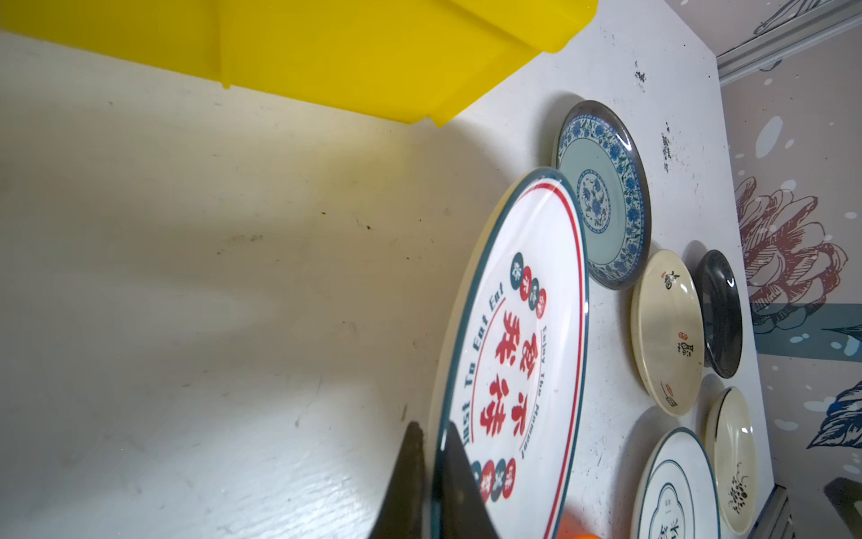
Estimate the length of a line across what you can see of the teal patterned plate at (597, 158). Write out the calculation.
Actual span ≈ 15.4 cm
Opposite edges: (578, 104), (636, 280)
Span in pixels = √((636 - 578)² + (280 - 104)²) = 185 px
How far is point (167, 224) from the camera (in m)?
0.11
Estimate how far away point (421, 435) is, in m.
0.09
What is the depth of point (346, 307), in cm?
14.2
